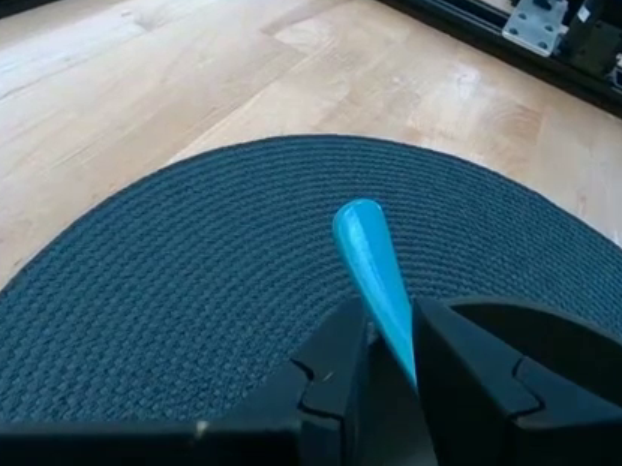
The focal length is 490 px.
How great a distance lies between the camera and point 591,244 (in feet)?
0.969

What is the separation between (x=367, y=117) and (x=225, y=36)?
0.127 meters

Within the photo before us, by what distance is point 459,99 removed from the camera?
386 millimetres

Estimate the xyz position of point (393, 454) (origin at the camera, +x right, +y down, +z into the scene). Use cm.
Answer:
(2.8, 7.6, 16.4)

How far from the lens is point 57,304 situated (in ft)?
0.647

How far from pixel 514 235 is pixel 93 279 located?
228 mm

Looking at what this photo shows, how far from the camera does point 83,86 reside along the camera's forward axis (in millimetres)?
294

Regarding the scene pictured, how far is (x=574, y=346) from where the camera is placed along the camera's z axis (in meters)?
0.153

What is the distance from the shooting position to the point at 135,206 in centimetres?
23.8

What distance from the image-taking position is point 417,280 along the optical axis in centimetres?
24.6

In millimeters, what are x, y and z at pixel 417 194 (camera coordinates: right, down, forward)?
(65, -24, 290)

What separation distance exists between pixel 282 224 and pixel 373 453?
126mm

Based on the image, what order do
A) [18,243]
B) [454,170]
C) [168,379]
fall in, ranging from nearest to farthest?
1. [168,379]
2. [18,243]
3. [454,170]

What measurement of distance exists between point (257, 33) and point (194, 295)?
249 mm

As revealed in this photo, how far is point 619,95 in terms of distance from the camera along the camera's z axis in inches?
16.70

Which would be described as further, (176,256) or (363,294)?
(176,256)

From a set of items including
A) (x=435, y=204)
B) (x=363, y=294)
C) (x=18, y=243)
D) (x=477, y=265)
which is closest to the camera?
(x=363, y=294)

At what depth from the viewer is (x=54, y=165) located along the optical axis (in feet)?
0.818

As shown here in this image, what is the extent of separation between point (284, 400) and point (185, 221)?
18.9cm

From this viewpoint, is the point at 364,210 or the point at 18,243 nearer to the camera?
the point at 364,210

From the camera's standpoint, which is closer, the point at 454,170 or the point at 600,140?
the point at 454,170

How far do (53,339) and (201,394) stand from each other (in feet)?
0.196

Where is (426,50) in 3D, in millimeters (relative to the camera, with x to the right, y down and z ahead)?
(105, -165, 430)
